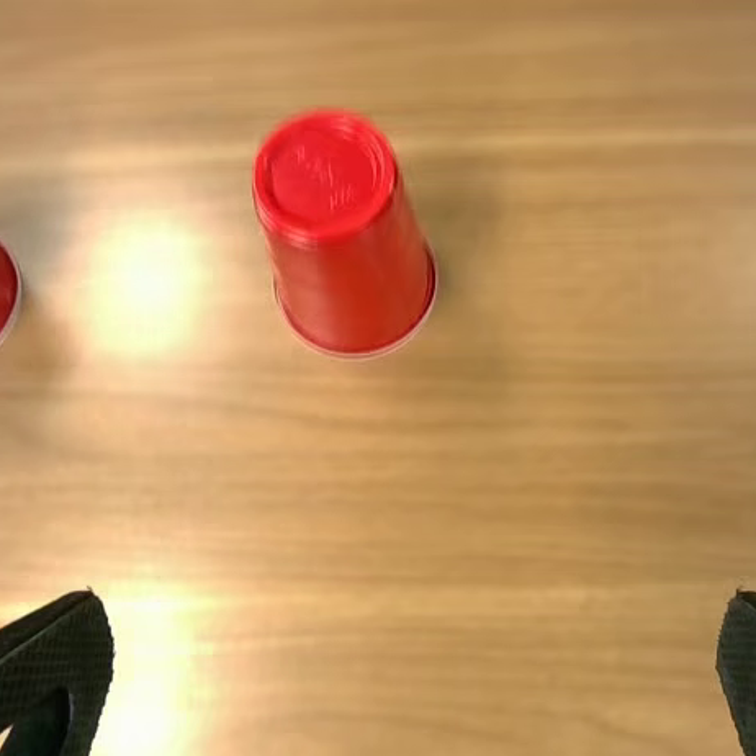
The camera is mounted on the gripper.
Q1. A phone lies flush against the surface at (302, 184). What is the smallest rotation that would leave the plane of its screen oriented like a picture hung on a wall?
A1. Approximately 88°.

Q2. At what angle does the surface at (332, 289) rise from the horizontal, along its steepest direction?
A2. Approximately 82°.

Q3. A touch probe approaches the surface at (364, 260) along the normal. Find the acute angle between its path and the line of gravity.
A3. Approximately 81°.

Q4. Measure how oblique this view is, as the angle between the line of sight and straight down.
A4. Approximately 15°.

